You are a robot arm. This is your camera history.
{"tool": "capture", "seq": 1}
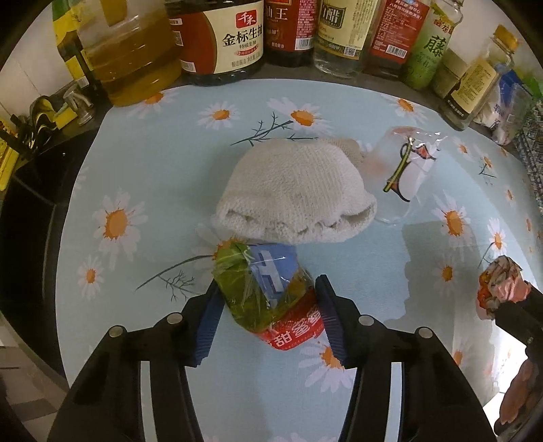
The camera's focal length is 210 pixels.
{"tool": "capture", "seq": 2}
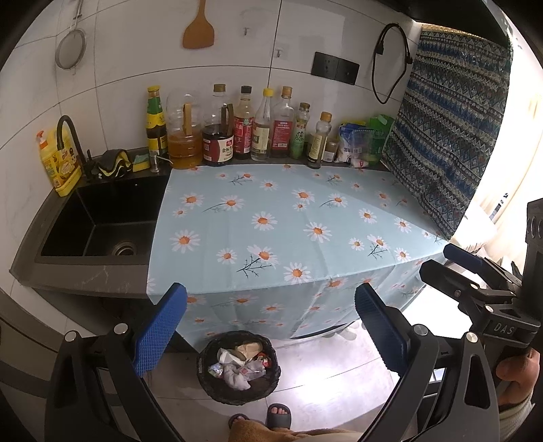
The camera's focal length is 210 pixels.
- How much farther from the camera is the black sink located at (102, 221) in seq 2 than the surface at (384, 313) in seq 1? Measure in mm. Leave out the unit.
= 494
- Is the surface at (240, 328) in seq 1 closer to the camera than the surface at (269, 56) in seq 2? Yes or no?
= yes
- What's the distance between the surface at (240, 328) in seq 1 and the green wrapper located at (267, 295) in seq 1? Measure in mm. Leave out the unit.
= 40
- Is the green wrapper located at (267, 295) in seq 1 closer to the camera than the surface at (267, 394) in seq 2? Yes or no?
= yes
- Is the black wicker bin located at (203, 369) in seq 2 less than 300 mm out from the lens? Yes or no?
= no
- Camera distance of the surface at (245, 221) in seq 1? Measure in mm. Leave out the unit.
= 100
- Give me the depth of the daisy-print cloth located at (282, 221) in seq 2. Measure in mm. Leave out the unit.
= 504
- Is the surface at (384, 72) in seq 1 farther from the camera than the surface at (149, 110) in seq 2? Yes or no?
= no
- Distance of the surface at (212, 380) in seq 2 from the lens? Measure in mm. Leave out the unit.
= 518
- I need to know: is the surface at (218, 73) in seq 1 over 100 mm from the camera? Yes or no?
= yes
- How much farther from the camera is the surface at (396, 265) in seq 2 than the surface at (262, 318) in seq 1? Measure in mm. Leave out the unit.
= 361
